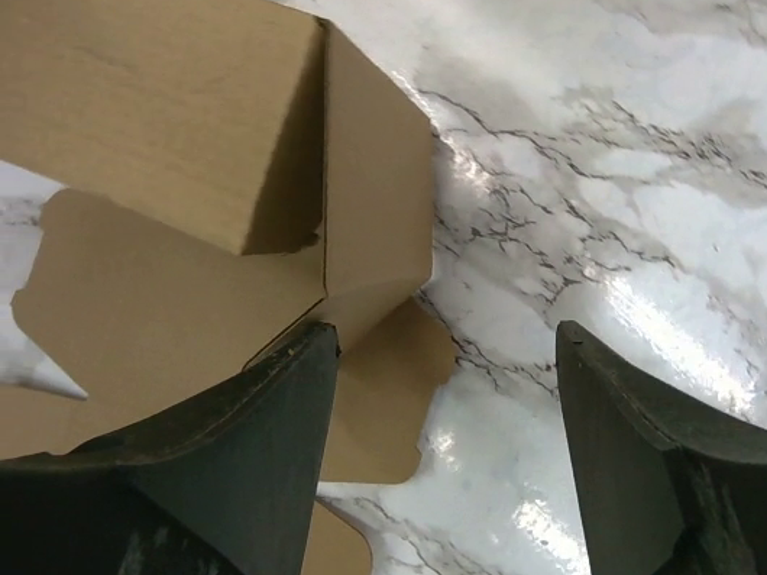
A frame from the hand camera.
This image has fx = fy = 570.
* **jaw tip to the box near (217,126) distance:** 0.075 m
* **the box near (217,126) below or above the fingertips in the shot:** above
